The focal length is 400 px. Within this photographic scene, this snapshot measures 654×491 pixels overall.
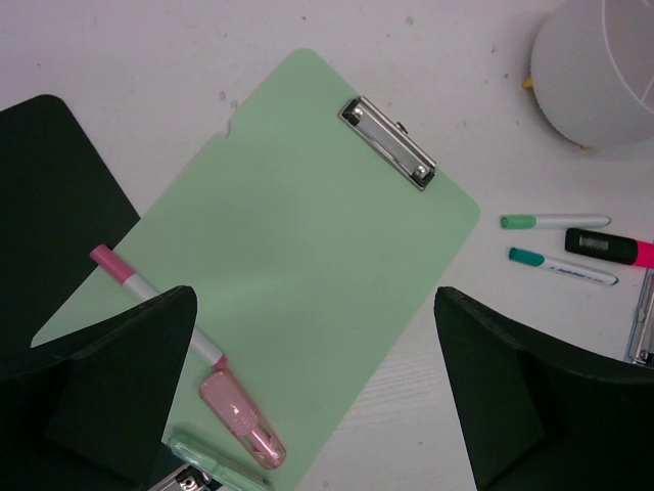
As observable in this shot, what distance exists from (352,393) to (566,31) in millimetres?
345

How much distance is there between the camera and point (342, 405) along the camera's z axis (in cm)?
32.2

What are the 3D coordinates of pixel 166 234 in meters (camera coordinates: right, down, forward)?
(-0.122, -0.012, 0.295)

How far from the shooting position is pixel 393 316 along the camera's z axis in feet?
1.11

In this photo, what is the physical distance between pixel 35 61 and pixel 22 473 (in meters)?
0.31

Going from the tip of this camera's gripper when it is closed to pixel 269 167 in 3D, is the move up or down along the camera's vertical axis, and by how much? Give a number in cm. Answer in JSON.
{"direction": "up", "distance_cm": 8.3}

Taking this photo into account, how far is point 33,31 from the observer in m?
0.28

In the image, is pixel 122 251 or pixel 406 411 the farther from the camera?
pixel 406 411

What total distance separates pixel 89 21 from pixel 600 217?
47.6cm

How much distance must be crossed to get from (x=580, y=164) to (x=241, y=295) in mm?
356

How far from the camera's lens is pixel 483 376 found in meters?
0.10

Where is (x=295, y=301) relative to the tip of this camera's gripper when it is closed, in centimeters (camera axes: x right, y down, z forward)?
(-2.1, 2.4, 16.8)

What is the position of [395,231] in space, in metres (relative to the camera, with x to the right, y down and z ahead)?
(0.057, -0.016, 0.343)

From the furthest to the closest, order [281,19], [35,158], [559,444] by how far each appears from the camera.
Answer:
[281,19], [35,158], [559,444]

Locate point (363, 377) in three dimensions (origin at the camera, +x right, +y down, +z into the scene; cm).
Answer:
(2.8, 10.5, 32.8)

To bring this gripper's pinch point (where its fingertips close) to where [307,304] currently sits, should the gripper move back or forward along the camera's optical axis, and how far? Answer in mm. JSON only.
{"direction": "forward", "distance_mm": 170}

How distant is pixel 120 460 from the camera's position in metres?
0.10

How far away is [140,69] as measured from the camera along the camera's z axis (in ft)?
0.98

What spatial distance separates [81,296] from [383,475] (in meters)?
0.27

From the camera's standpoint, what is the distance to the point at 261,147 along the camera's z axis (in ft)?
1.04

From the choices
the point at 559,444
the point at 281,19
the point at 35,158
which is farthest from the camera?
the point at 281,19

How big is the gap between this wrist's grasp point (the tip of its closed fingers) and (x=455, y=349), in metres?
0.05

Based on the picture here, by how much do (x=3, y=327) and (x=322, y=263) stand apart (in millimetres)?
226

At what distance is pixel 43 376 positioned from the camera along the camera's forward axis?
0.07 meters

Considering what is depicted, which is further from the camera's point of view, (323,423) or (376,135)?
(376,135)

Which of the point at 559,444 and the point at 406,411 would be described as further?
the point at 406,411

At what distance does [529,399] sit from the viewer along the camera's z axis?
0.08 meters
